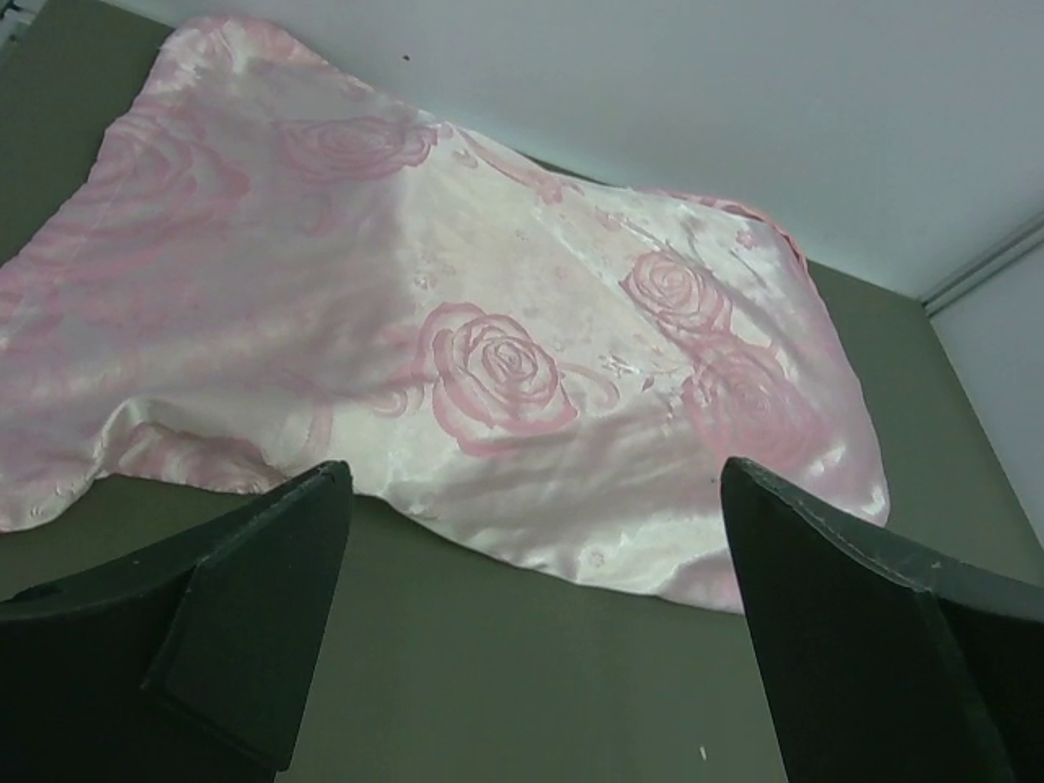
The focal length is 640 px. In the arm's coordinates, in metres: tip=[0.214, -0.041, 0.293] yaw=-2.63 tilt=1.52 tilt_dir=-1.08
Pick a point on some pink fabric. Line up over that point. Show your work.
Pink fabric: pixel (296, 273)
Going straight down, the gripper lands at: (324, 694)
Offset right in the picture ≈ -0.078 m
Offset up in the picture ≈ 0.245 m
Picture right, in the arm's axes = (cos(yaw), sin(yaw)) = (cos(-2.63), sin(-2.63)) = (-0.872, -0.490)
Picture up, in the arm's axes = (-sin(yaw), cos(yaw)) = (0.490, -0.872)
Move = offset right × picture right + offset up × picture up = -0.078 × (-0.872, -0.490) + 0.245 × (0.490, -0.872) = (0.188, -0.175) m
New position = tip + move = (0.214, -0.041) + (0.188, -0.175) = (0.402, -0.216) m
Distance to move = √(0.188² + (-0.175)²) = 0.257 m
Already lined up (within 0.02 m)? 0.257 ≥ 0.02, so no
